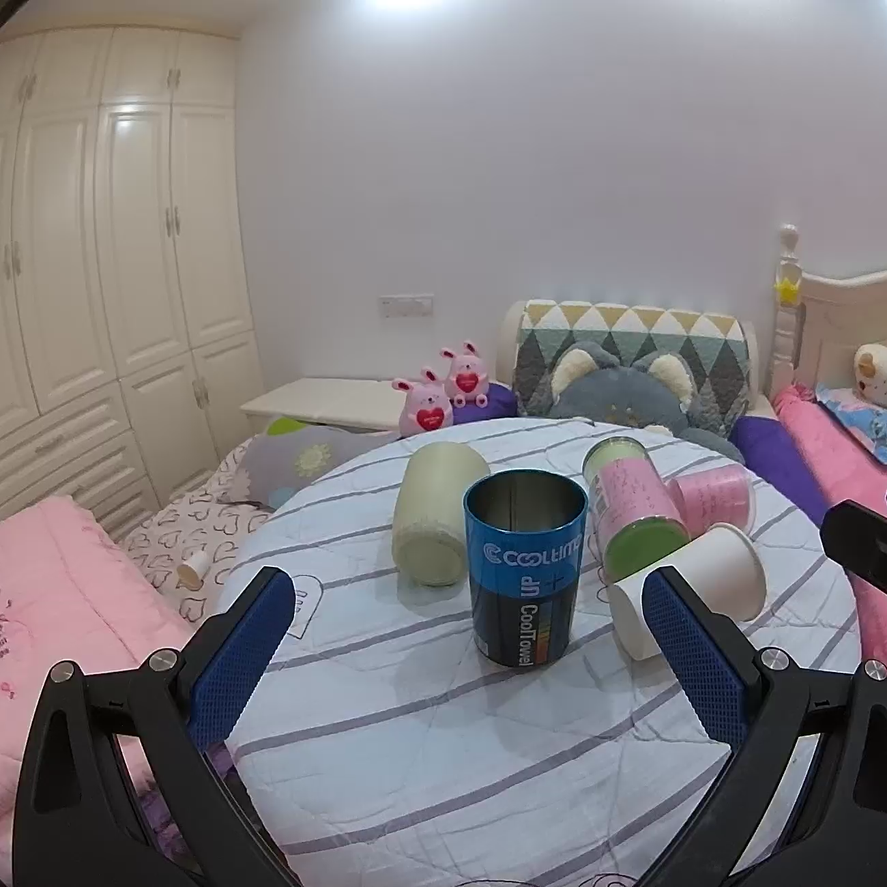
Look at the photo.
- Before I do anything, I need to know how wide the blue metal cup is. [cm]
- 6.0 cm
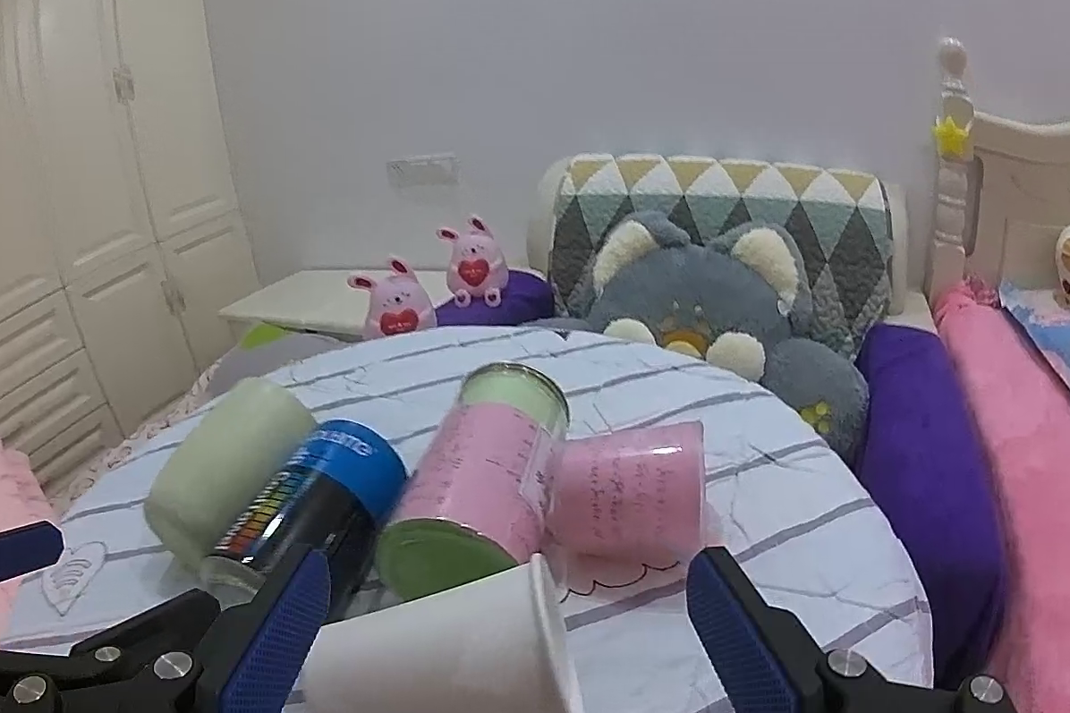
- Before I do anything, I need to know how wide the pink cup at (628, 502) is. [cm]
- 6.7 cm
